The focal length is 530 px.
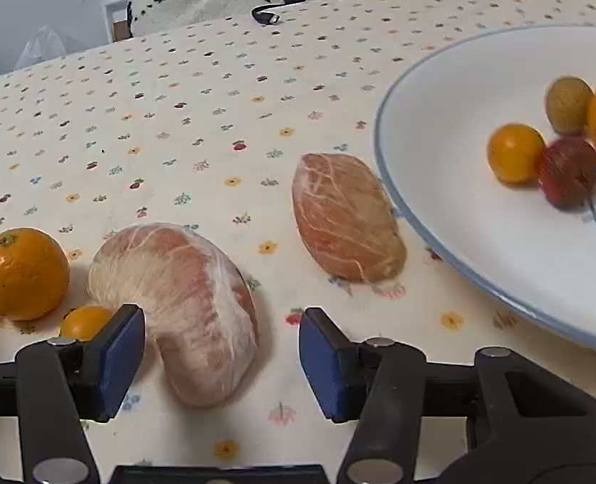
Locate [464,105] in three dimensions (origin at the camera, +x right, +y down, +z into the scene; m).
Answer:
(0.076, -0.059, 0.226)

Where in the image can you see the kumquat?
(84, 323)

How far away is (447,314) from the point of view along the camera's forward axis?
171mm

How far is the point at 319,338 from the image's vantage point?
11.4cm

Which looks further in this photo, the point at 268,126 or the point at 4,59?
the point at 4,59

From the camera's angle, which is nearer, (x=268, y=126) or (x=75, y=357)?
(x=75, y=357)

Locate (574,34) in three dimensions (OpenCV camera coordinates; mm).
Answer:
(145, -100, 233)

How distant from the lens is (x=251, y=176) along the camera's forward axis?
0.813ft

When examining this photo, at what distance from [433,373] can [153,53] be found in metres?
0.40

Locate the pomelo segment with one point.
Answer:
(187, 301)

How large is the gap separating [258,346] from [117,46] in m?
0.39

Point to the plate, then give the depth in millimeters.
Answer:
(456, 262), 135 millimeters

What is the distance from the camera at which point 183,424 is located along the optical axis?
0.15 metres

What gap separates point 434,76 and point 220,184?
0.360 ft

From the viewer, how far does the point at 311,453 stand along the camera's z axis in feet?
0.47

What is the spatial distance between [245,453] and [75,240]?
5.51 inches

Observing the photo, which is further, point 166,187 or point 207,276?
point 166,187

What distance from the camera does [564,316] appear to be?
153 millimetres

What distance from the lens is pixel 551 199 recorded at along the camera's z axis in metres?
0.19

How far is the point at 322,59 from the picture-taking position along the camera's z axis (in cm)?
34.0
